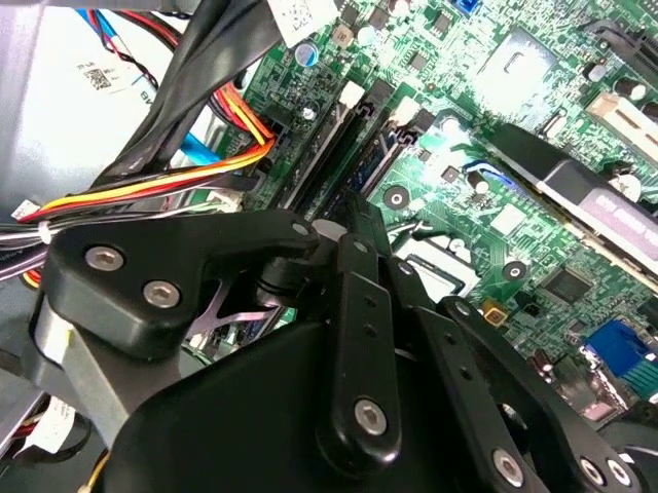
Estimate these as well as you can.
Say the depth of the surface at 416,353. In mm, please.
96 mm
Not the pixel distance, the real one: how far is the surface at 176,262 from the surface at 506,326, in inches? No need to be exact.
8 in
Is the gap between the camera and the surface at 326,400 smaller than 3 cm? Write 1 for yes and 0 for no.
0
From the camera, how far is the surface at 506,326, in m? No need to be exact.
0.23 m
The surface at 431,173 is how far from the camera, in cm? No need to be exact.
18 cm
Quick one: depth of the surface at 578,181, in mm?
111 mm
